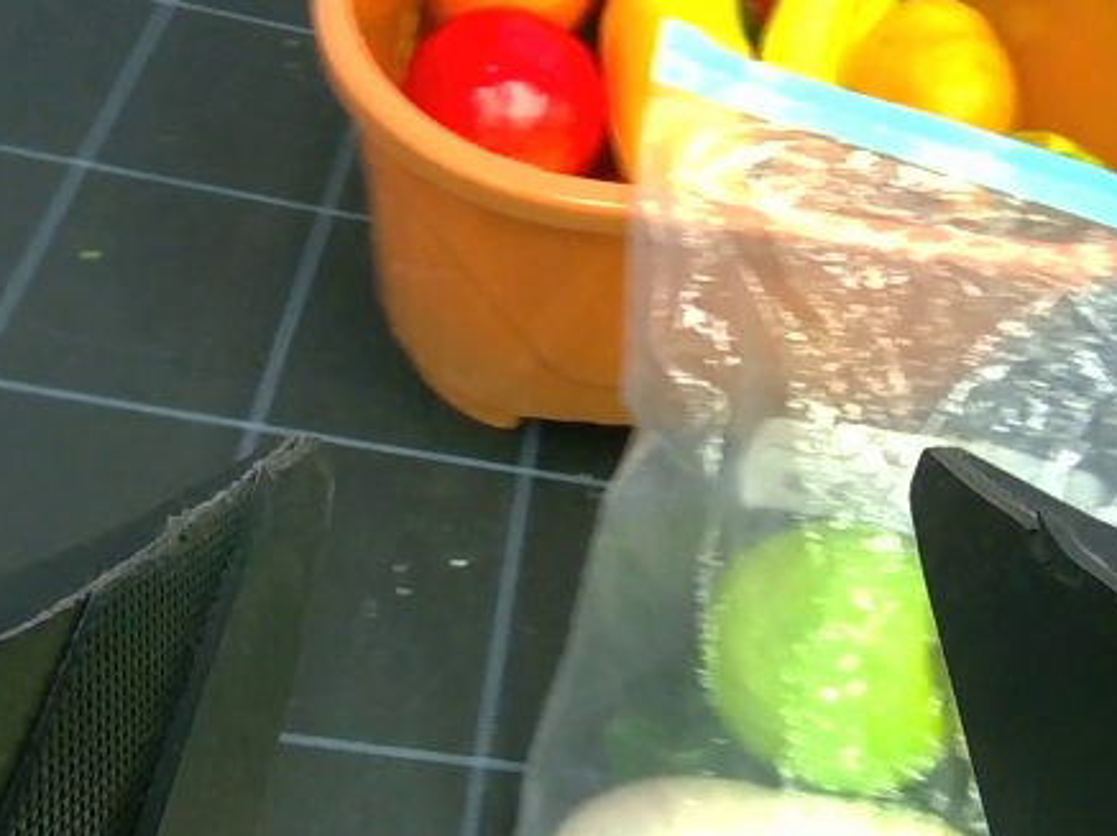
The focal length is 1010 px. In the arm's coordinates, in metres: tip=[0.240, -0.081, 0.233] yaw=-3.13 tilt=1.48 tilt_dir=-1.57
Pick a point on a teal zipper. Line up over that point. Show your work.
Teal zipper: at (688, 65)
Going straight down, the gripper lands at: (489, 785)
Offset right in the picture ≈ 0.019 m
Offset up in the picture ≈ 0.125 m
Picture right, in the arm's axes = (cos(yaw), sin(yaw)) = (cos(-3.13), sin(-3.13)) = (-1.000, -0.012)
Picture up, in the arm's axes = (-sin(yaw), cos(yaw)) = (0.012, -1.000)
Move = offset right × picture right + offset up × picture up = 0.019 × (-1.000, -0.012) + 0.125 × (0.012, -1.000) = (-0.017, -0.125) m
Target = tip + move = (0.240, -0.081) + (-0.017, -0.125) = (0.223, -0.206) m
Distance to move = √((-0.017)² + (-0.125)²) = 0.126 m
Already lined up (within 0.02 m)? 0.126 ≥ 0.02, so no
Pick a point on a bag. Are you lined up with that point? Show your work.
Bag: at (872, 282)
Going straight down, the gripper lands at: (489, 785)
Offset right in the picture ≈ 0.077 m
Offset up in the picture ≈ 0.093 m
Picture right, in the arm's axes = (cos(yaw), sin(yaw)) = (cos(-3.13), sin(-3.13)) = (-1.000, -0.012)
Picture up, in the arm's axes = (-sin(yaw), cos(yaw)) = (0.012, -1.000)
Move = offset right × picture right + offset up × picture up = 0.077 × (-1.000, -0.012) + 0.093 × (0.012, -1.000) = (-0.076, -0.094) m
Target = tip + move = (0.240, -0.081) + (-0.076, -0.094) = (0.164, -0.175) m
Distance to move = √((-0.076)² + (-0.094)²) = 0.121 m
Lined up (within 0.02 m)? 0.121 ≥ 0.02, so no
